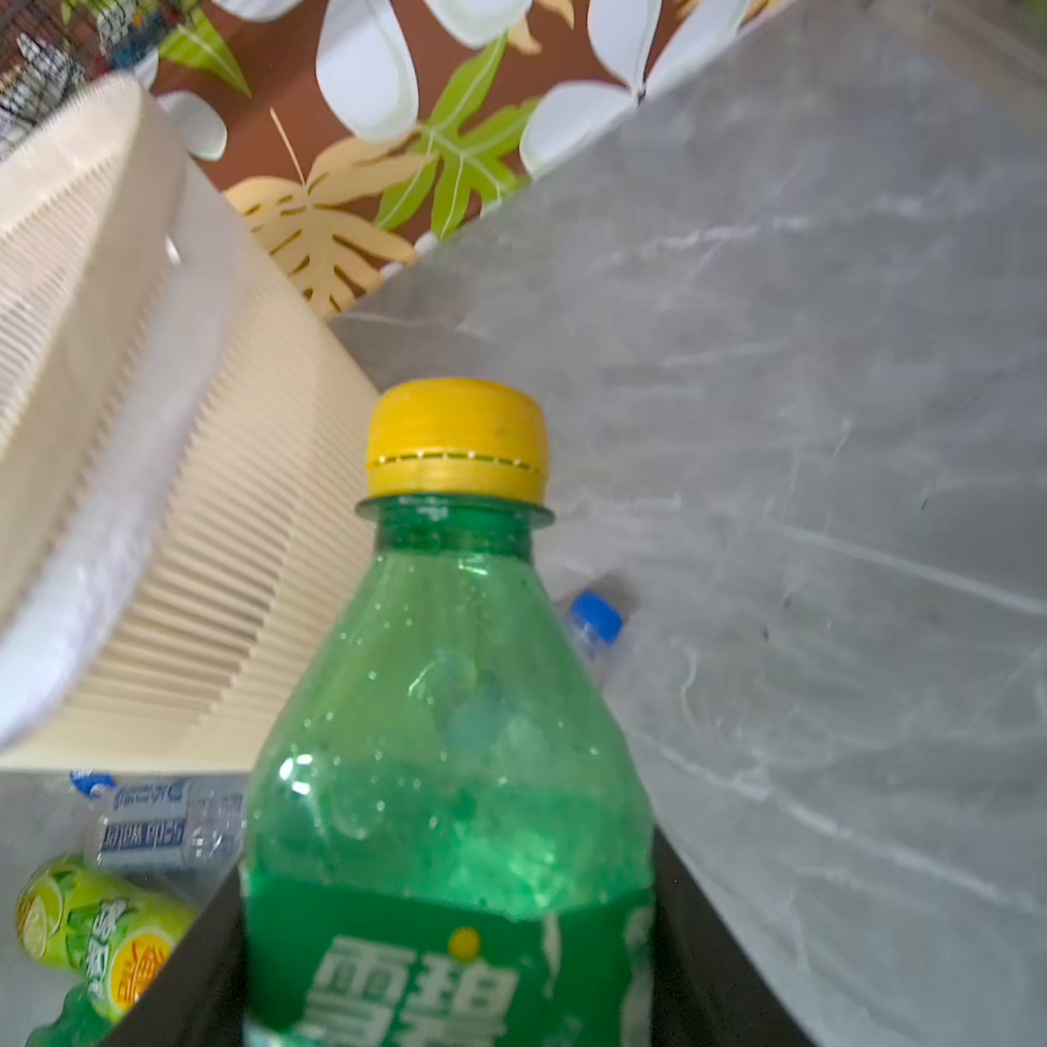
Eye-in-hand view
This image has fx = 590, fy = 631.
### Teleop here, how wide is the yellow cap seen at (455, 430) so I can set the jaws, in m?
0.015 m

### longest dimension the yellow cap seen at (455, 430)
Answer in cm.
2.6 cm

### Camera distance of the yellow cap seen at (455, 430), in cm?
8.1 cm

